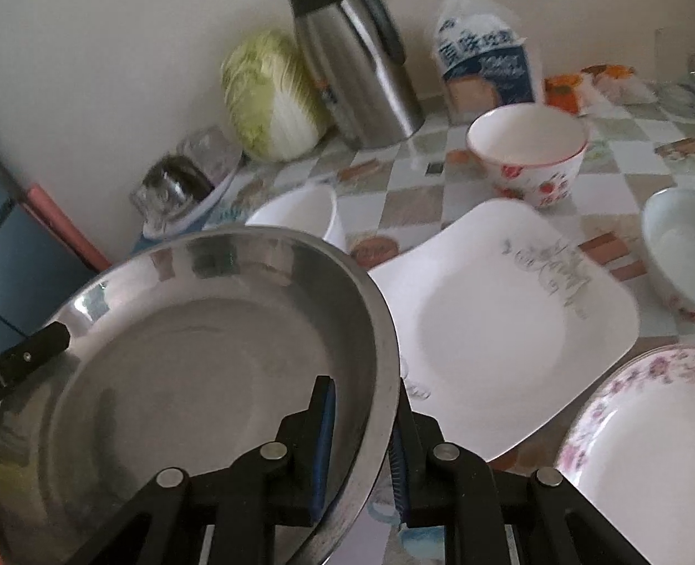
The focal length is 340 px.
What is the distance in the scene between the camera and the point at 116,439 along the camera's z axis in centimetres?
14.6

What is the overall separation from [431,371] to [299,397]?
11.1 cm

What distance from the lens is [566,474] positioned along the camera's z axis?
0.444 feet

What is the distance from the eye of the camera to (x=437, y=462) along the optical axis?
0.229ft

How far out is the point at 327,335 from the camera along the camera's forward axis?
156 millimetres

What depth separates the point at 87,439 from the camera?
146mm

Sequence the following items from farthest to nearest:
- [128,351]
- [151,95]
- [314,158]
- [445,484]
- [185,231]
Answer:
[151,95], [185,231], [314,158], [128,351], [445,484]

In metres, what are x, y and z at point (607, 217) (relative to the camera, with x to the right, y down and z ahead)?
(0.229, -0.060, 0.233)

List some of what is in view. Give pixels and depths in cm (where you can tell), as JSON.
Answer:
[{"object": "white square plate", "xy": [504, 322], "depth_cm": 22.1}, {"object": "round floral plate", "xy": [681, 466]}, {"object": "bread bag", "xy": [485, 58], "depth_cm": 30.8}, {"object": "strawberry bowl", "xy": [529, 152], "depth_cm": 29.2}]

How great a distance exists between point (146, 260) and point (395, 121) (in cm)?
35.7

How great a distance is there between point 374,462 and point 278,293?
119mm

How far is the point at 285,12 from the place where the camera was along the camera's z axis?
0.431 meters

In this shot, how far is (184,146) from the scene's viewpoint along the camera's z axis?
62.2 cm

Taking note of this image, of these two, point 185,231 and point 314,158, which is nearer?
point 314,158

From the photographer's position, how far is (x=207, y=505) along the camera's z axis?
60 millimetres

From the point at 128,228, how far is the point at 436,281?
1234 millimetres

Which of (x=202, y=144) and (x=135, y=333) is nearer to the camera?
(x=135, y=333)

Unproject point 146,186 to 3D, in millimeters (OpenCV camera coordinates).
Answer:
(-380, -185, 544)
